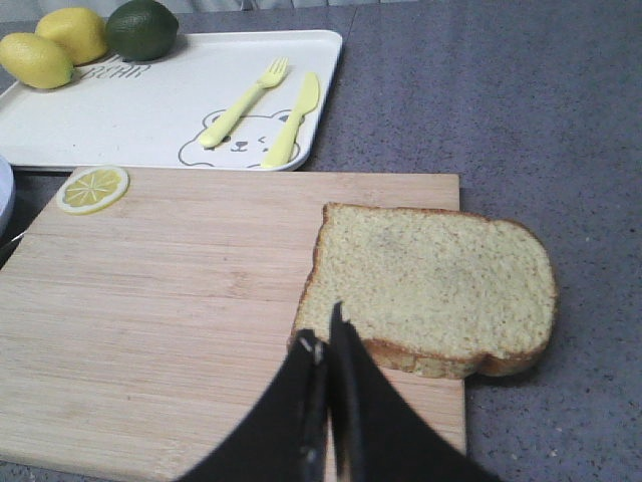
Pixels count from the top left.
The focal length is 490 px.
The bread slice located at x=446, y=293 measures 137 millimetres across.
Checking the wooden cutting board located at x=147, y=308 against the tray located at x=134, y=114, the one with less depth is the wooden cutting board.
